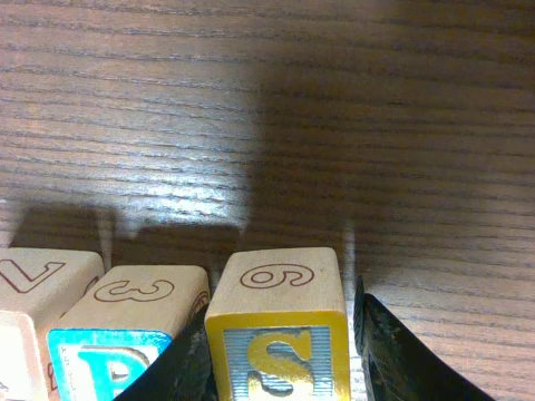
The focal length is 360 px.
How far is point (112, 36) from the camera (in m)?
0.088
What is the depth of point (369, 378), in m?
0.084
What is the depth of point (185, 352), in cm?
6.9
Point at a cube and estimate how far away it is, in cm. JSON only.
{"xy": [276, 319], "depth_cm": 7.6}
